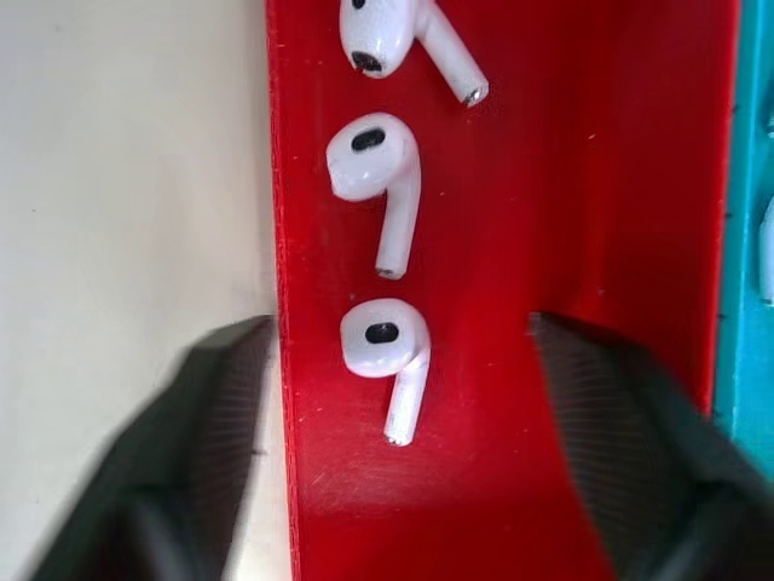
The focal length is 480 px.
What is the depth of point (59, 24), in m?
0.103
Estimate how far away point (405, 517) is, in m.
0.115
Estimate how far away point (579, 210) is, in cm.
10.6
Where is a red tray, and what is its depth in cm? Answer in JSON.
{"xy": [538, 235], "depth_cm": 10.8}
